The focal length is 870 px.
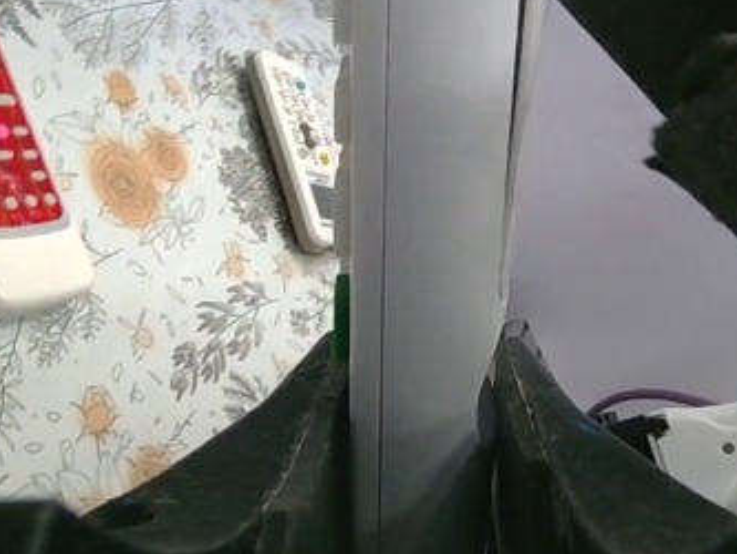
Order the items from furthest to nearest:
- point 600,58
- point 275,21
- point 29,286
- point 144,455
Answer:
point 600,58 > point 275,21 > point 144,455 > point 29,286

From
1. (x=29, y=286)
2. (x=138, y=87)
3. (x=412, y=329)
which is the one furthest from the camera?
(x=138, y=87)

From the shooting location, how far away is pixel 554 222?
0.788m

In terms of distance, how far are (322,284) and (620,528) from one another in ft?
1.551

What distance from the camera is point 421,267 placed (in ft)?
0.315

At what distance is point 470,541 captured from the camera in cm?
11.5

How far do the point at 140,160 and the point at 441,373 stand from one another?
0.360 meters

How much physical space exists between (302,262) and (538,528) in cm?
45.6

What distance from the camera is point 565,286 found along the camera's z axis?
0.807 meters

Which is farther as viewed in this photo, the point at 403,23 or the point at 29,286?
the point at 29,286

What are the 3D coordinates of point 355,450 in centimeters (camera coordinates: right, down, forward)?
(-0.1, 2.1, 10.8)

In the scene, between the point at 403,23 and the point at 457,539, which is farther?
the point at 457,539

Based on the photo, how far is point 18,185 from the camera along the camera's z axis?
338 mm

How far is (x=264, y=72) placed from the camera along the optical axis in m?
0.535

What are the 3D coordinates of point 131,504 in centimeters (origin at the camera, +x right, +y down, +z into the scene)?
(-2.1, 2.0, 8.0)

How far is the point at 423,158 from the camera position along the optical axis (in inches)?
3.59

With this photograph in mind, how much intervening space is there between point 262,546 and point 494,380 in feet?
0.191

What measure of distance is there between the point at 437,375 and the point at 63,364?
276mm

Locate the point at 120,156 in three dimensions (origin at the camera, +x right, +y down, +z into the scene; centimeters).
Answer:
(-11.8, -5.8, 42.3)

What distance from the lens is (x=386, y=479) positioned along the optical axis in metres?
0.107

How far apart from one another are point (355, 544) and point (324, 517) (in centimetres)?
1.7

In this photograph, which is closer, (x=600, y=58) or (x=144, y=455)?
(x=144, y=455)

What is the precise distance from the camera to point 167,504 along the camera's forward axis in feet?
0.259
